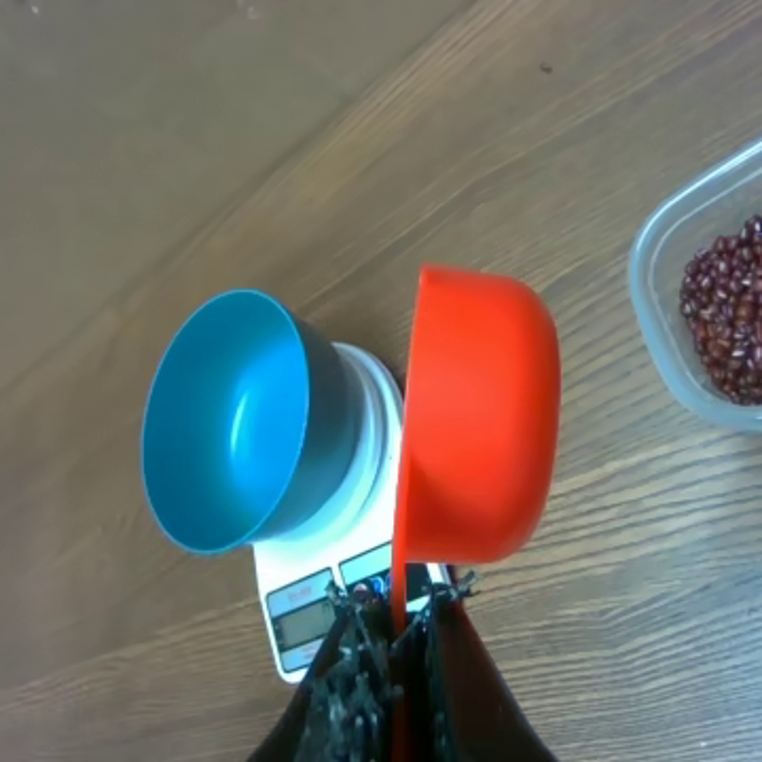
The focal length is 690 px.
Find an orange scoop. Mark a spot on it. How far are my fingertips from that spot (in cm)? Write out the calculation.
Where the fingertips would meet: pixel (420, 629), depth ≈ 9.5 cm
Orange scoop: pixel (481, 398), depth ≈ 9.5 cm
Forward = object depth − fingertip depth = 9.5 − 9.5 = 0.0 cm
Right of the fingertips ≈ 0.8 cm
Down from the fingertips ≈ -3.2 cm
Total distance = √(forward² + right² + down²) = √(0.0² + 0.8² + (-3.2)²) = 3.3 cm
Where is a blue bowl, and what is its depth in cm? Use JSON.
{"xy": [250, 424], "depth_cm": 50.1}
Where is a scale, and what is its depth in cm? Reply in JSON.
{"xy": [335, 549], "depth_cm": 45.4}
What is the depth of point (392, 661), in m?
0.073
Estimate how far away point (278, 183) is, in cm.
62.4
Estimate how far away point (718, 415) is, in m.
0.278
